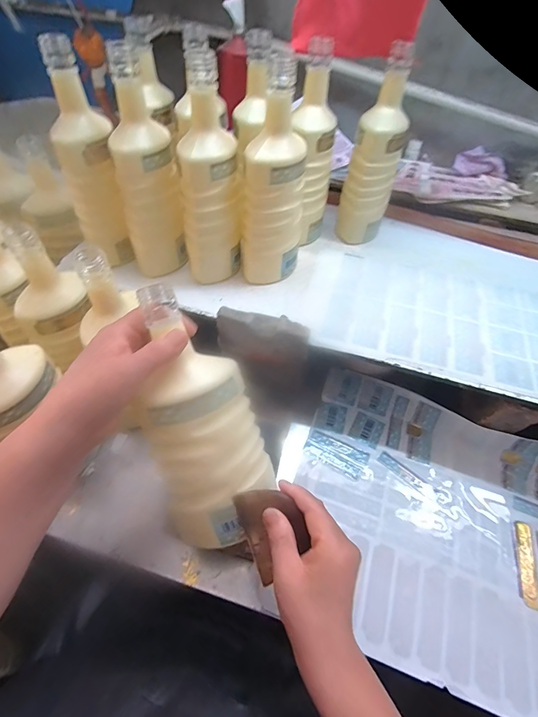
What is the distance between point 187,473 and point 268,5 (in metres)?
0.929

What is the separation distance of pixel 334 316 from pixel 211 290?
0.183 m

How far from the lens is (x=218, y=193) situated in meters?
0.437

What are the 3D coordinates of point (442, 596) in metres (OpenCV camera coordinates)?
(0.195, 0.268, 0.401)

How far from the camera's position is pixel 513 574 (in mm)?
419

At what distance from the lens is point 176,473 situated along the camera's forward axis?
320 mm

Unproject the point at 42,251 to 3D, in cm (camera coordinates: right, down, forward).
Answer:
(-24.6, -11.6, 38.8)

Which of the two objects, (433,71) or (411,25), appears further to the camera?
(433,71)

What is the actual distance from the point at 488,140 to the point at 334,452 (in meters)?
0.754

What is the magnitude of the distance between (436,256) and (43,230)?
0.637 meters

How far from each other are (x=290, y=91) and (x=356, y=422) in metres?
0.427

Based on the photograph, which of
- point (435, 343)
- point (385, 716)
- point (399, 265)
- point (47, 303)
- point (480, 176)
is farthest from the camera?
point (480, 176)

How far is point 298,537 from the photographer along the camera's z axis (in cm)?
31.7

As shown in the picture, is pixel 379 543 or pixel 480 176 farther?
pixel 480 176

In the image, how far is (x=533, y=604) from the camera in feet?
1.319

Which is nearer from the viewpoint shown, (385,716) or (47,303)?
(385,716)

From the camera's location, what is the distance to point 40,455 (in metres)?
0.266

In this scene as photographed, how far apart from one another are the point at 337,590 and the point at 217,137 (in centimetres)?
47.4

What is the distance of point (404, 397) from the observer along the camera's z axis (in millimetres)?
538

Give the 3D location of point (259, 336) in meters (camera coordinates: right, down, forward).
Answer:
(-0.012, -0.028, 0.459)

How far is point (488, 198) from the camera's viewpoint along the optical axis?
2.271ft

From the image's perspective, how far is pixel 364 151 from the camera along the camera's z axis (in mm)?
511

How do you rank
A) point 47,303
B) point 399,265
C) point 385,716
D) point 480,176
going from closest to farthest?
point 385,716 < point 47,303 < point 399,265 < point 480,176
